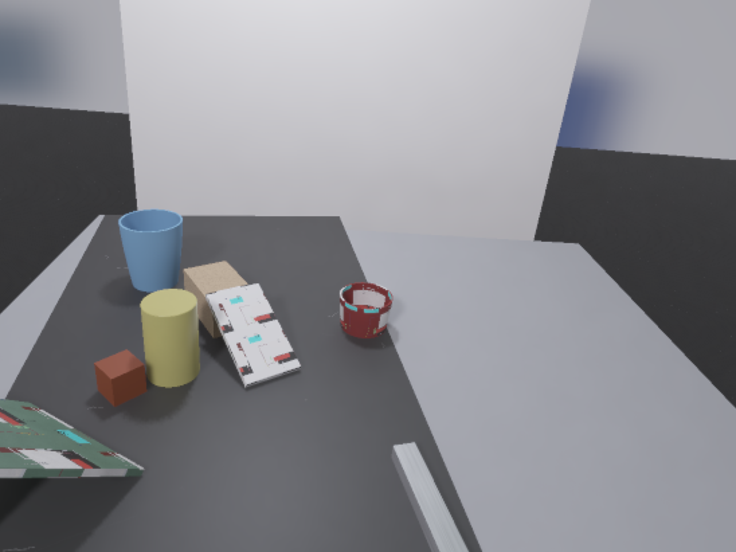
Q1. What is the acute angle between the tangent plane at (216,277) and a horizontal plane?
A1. About 0°

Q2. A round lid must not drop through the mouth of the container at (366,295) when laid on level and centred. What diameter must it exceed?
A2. About 6 centimetres

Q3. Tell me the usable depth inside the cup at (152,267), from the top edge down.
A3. About 8 centimetres

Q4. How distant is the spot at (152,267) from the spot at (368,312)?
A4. About 26 centimetres

